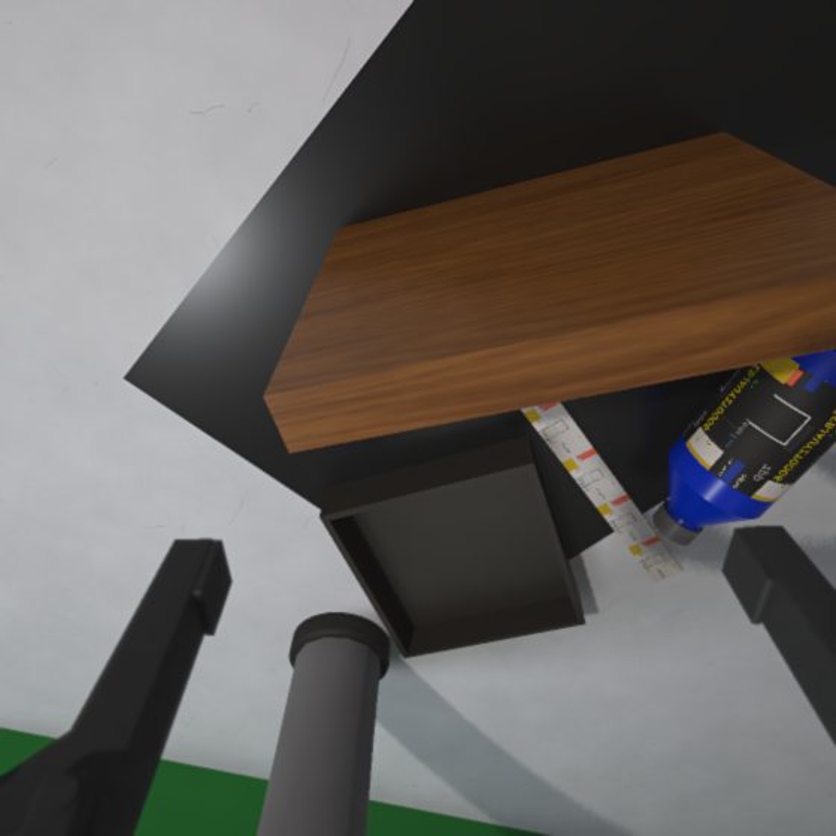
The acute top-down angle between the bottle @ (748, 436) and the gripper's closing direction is 66°.
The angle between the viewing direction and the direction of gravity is 34°.
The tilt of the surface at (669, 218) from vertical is 0°.
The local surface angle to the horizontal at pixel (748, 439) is 42°.
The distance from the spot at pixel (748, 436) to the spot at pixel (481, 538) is 205 mm.
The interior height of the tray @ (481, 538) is 26 mm.
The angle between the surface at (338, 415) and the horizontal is 0°.
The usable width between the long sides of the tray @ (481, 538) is 144 mm.
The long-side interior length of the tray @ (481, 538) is 160 mm.
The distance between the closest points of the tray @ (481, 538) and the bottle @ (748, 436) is 65 mm.
